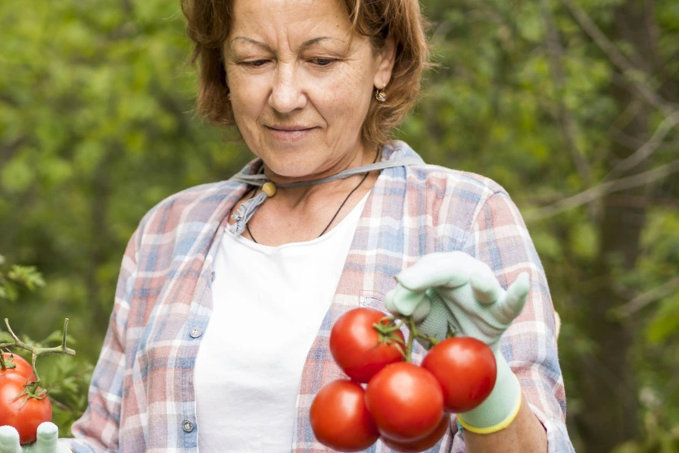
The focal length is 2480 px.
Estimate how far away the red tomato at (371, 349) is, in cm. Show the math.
Edges: (336, 363), (397, 326)
Actual size: about 5.5 cm
Size in pixels = sqrt((397 - 336)^2 + (363 - 326)^2) = 71 px
Distance from the camera = focal length * actual size / size in pixels = 2480 * 5.5 / 71 = 192.1 cm
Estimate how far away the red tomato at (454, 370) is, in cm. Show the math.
Edges: (445, 338), (482, 403)
Actual size: about 5.6 cm
Size in pixels = sqrt((482 - 445)^2 + (403 - 338)^2) = 75 px
Distance from the camera = focal length * actual size / size in pixels = 2480 * 5.6 / 75 = 185.2 cm
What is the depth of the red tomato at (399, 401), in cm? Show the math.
Edges: (404, 361), (404, 441)
Actual size: about 6.1 cm
Size in pixels = 441 - 361 = 80 px
Distance from the camera = focal length * actual size / size in pixels = 2480 * 6.1 / 80 = 189.1 cm
